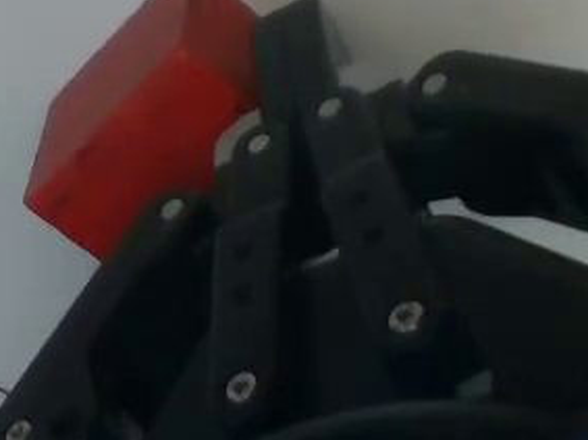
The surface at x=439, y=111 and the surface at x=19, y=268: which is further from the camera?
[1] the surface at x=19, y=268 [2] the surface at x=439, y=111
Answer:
1
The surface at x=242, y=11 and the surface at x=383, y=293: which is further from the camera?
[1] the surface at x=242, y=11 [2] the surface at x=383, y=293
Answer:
1
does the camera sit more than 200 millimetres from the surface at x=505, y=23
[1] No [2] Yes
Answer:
2
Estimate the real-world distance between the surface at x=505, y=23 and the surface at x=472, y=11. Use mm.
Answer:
8 millimetres.
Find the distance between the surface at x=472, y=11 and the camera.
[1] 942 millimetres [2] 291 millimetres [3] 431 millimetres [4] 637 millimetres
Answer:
2
